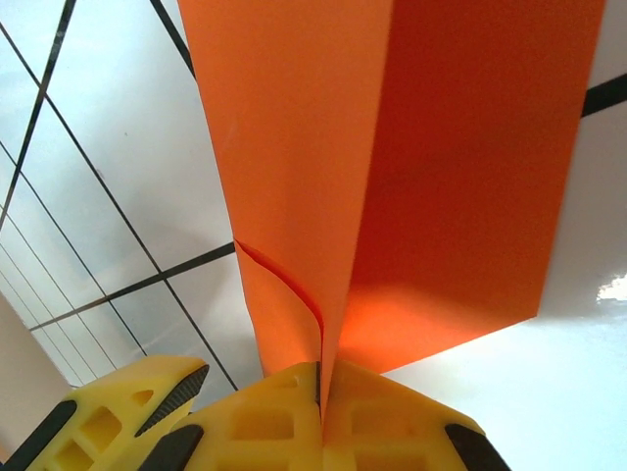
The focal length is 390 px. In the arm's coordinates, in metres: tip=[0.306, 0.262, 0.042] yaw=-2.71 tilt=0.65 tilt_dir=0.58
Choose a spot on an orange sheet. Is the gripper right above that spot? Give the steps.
Orange sheet: pixel (393, 137)
Spot straight below the gripper: (374, 322)
Gap right in the image: about 0.001 m
Gap up in the image: about 0.053 m
Image right, in the arm's axes = (cos(yaw), sin(yaw)) = (cos(-2.71), sin(-2.71)) = (-0.908, -0.418)
Image up, in the arm's axes = (-sin(yaw), cos(yaw)) = (0.418, -0.908)
Move = gap right * image right + gap up * image up = 0.001 * (-0.908, -0.418) + 0.053 * (0.418, -0.908) = (0.021, -0.049) m
Target = tip + move = (0.306, 0.262) + (0.021, -0.049) = (0.327, 0.213) m
Distance to move = sqrt(0.021^2 + (-0.049)^2) = 0.053 m
Lined up (within 0.02 m)? 0.053 >= 0.02, so no
